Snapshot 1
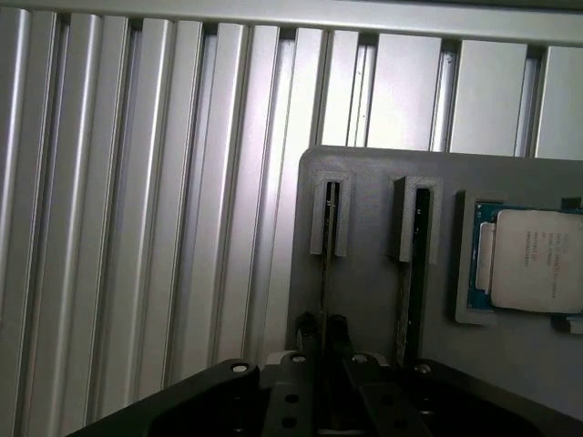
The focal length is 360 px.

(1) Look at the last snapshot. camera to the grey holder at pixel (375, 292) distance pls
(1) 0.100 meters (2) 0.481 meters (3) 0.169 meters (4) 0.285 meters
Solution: (3) 0.169 meters
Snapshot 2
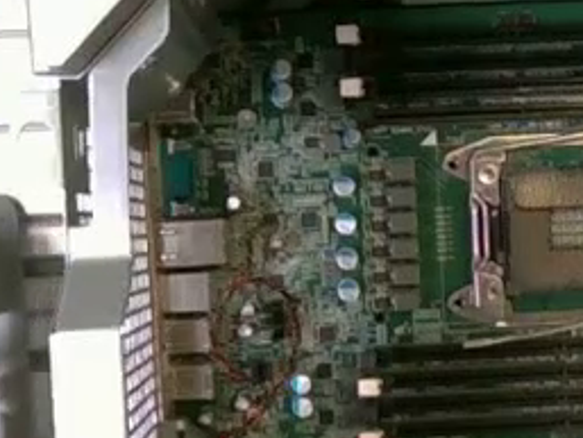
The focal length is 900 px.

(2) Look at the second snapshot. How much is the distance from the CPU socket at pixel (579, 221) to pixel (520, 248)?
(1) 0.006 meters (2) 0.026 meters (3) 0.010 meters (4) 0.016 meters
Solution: (2) 0.026 meters
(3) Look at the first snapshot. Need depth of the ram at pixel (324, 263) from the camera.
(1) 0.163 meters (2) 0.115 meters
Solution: (1) 0.163 meters
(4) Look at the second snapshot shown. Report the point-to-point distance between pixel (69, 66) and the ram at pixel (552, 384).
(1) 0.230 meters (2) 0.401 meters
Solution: (1) 0.230 meters
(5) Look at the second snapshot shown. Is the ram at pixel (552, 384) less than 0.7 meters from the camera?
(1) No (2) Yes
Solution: (2) Yes
